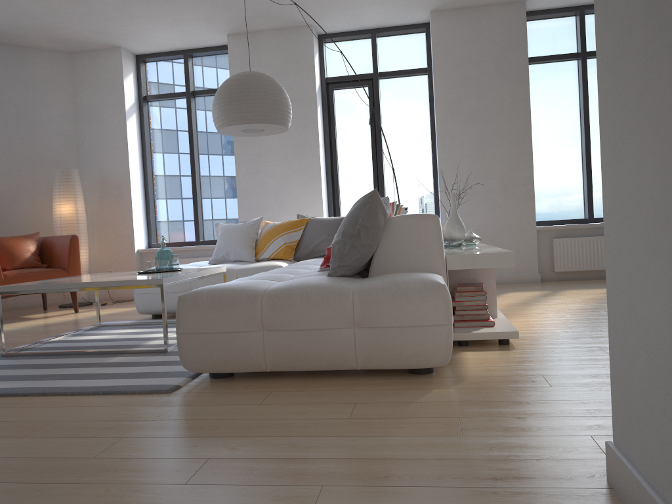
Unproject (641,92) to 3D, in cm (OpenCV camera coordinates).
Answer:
(59, -31, 113)

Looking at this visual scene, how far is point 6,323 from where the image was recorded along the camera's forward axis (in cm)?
533

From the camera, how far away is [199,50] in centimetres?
707

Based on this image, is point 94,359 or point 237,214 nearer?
point 94,359

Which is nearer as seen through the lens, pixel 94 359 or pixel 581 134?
pixel 94 359

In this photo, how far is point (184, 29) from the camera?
6.44m

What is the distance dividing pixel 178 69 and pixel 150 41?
56 cm

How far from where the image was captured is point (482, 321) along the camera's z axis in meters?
3.26

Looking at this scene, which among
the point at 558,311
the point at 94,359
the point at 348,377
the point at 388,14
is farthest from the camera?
the point at 388,14

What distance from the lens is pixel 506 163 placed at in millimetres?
6253

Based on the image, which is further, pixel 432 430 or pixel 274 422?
pixel 274 422

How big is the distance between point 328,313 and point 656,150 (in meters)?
1.67

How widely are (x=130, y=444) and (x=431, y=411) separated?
3.35 ft

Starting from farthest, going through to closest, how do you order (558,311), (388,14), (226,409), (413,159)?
(413,159), (388,14), (558,311), (226,409)

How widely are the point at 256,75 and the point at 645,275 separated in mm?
3528

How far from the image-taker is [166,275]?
3633 mm

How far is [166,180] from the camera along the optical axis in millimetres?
7337

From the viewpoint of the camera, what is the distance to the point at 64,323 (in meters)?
5.08

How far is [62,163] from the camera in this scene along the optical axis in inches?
272

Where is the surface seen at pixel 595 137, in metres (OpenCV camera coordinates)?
(2.92, -1.29, 6.54)

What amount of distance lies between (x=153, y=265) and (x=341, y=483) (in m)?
2.92

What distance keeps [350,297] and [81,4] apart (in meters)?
4.75

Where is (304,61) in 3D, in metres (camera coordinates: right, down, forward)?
(-0.35, -2.14, 6.54)
